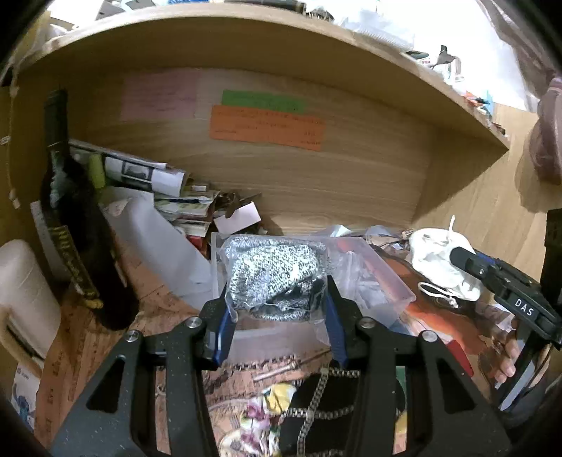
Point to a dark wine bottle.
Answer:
(70, 218)

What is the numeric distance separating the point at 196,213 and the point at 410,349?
271 millimetres

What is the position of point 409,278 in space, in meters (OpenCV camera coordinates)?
(0.275, 0.109, 0.394)

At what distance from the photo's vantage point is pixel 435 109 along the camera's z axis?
23.3 cm

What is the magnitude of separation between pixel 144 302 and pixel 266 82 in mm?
391

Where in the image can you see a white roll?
(25, 292)

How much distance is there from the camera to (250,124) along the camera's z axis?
1.112 ft

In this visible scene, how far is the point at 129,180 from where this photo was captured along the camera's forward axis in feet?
0.716

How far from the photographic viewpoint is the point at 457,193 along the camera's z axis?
366 mm

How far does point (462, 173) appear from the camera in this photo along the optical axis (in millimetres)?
345

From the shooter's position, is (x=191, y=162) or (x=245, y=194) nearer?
(x=191, y=162)

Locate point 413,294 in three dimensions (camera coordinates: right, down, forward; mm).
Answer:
(181, 91, 245)

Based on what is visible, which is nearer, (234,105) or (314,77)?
(314,77)

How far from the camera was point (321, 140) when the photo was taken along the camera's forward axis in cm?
37.7

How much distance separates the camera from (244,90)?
0.306 meters

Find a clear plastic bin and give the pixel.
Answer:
[383, 278]

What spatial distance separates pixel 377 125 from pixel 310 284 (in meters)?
0.412

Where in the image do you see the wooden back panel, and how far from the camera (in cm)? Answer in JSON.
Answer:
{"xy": [351, 183], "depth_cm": 43.4}

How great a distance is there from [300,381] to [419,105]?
42.5 centimetres

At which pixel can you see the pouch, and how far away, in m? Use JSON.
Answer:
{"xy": [439, 264], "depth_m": 0.165}

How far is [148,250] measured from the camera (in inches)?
9.36

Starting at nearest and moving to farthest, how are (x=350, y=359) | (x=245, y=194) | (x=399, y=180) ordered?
1. (x=350, y=359)
2. (x=245, y=194)
3. (x=399, y=180)
